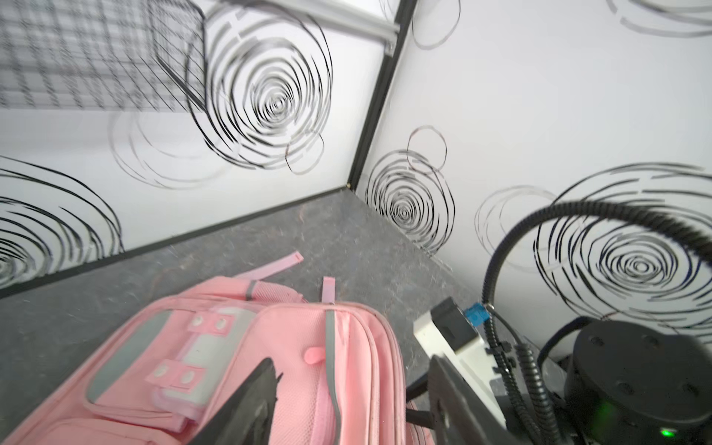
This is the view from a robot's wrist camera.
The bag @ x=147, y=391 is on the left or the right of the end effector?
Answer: Left
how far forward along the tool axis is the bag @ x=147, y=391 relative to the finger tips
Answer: About 0.099 m
